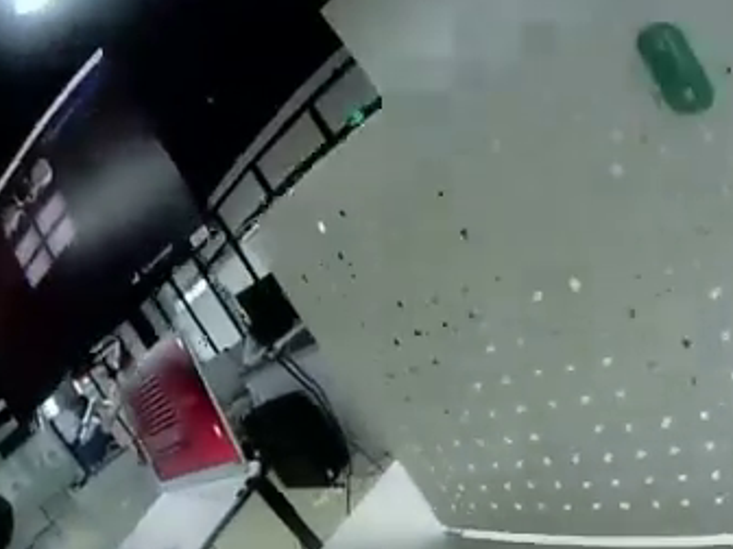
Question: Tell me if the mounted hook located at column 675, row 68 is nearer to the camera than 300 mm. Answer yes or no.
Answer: yes

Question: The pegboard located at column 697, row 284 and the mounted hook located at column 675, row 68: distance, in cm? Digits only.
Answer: 11.1

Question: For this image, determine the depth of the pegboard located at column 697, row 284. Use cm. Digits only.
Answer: 19.7

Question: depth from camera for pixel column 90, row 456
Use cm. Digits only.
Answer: 406.6

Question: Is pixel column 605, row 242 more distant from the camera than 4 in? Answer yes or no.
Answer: yes

